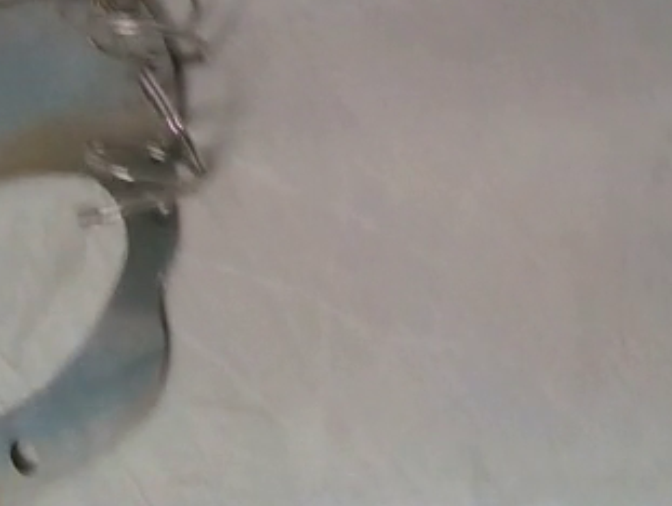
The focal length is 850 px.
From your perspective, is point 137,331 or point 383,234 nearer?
point 383,234

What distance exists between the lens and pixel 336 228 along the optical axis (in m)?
0.16

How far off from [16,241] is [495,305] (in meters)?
0.12

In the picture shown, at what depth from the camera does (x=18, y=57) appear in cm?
19.1

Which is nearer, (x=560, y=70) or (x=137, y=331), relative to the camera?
(x=560, y=70)

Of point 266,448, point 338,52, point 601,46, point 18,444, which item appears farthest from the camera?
point 18,444

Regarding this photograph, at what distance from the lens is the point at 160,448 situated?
18.8 centimetres

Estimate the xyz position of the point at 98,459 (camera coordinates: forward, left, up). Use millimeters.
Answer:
(198, 53, -46)

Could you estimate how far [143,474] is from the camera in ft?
0.63

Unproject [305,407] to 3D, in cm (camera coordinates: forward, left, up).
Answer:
(16.8, 0.6, -2.9)

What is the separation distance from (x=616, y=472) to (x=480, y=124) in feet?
0.20

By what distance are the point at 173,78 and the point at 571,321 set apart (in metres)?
0.09

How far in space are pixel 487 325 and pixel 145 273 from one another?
0.07 metres

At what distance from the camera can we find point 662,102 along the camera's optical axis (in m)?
0.12

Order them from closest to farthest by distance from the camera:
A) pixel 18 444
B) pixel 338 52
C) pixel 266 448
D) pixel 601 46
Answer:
pixel 601 46 < pixel 338 52 < pixel 266 448 < pixel 18 444

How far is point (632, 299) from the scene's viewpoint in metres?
0.13

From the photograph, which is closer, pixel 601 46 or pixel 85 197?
pixel 601 46

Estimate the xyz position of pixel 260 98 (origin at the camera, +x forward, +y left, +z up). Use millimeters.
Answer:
(161, 14, 30)

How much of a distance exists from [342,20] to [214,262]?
0.181 ft

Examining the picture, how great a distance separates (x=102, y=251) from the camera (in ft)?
0.61

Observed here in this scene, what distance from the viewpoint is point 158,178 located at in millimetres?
176

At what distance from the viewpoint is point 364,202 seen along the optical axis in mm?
154
